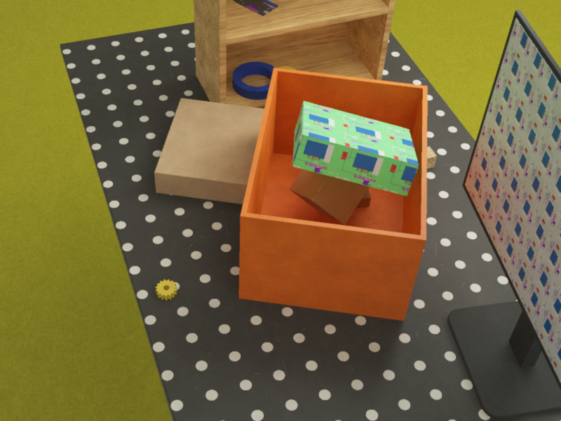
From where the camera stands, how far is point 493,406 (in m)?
1.317

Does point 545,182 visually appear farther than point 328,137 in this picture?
No

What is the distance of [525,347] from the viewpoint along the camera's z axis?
1.343 metres

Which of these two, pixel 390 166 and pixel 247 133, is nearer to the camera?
pixel 390 166

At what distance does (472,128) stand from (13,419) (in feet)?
6.237

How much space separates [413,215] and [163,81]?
744 mm

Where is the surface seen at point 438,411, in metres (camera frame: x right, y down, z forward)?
(0.260, 0.330, 1.317)

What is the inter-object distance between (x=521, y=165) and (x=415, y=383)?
40.2 cm

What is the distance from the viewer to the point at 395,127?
1.479m

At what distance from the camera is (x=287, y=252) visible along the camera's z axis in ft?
4.408

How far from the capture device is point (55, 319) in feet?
7.693

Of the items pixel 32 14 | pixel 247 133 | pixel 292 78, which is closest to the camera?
pixel 292 78

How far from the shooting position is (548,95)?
1164 mm

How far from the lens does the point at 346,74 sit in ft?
6.242

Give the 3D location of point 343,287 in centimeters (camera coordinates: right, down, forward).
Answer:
(11.0, 13.3, 139.2)

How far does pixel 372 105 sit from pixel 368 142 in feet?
0.767

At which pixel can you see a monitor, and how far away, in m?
[518, 234], 1.303 m

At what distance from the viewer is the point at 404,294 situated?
1.384m
